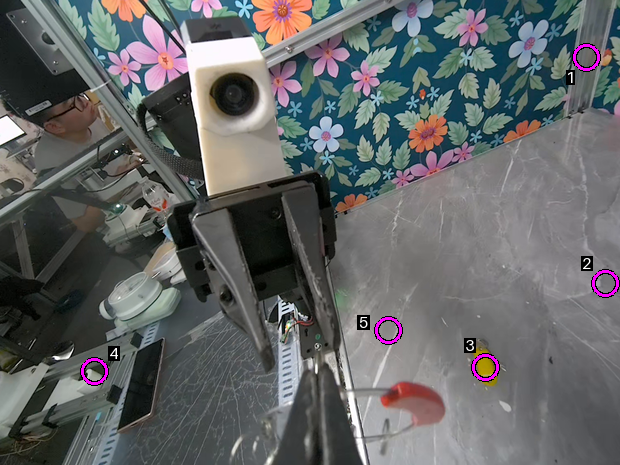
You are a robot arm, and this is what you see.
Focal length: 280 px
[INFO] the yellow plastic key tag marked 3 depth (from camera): 38 cm
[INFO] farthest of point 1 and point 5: point 1
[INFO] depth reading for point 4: 67 cm
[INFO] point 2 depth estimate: 40 cm
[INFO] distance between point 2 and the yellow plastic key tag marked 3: 22 cm
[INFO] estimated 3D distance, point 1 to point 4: 134 cm
